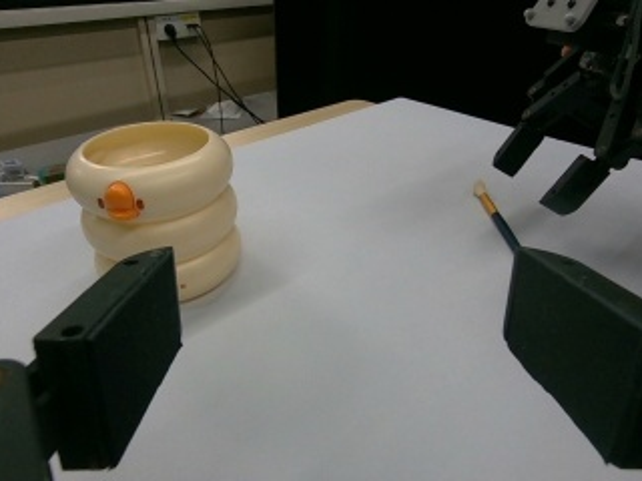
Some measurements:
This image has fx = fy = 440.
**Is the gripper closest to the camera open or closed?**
It is open.

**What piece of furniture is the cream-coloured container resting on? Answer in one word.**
Table

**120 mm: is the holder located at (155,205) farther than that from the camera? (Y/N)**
Y

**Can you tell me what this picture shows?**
A cream ringed container with an orange beak and a small brush sit on a white-topped table, with dark gripper jaws in the foreground and another robot gripper at the upper right.

